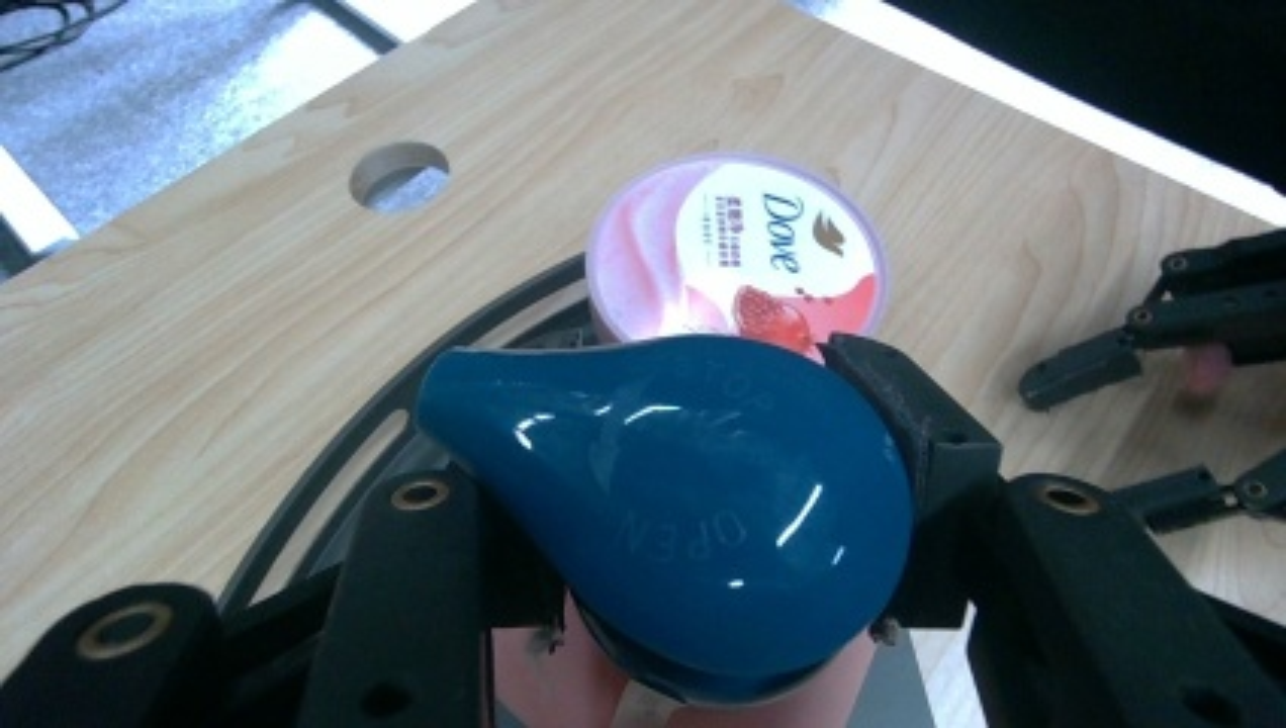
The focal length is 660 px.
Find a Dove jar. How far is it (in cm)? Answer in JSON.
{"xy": [735, 250], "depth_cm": 21.2}
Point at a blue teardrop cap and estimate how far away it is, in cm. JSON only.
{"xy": [683, 459], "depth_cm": 7.0}
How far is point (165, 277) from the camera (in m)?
0.300
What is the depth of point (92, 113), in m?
1.280
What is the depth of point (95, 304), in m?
0.292
